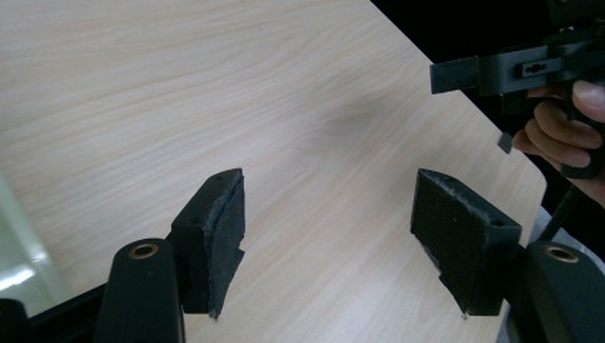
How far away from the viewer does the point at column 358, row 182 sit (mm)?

302 millimeters

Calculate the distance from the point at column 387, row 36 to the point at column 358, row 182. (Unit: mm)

287 millimeters

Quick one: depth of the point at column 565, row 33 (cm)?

22.1 centimeters

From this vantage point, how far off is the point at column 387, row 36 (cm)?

47.3 centimeters

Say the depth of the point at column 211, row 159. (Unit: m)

0.250 meters

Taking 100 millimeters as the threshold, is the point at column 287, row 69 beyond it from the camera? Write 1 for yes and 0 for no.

1

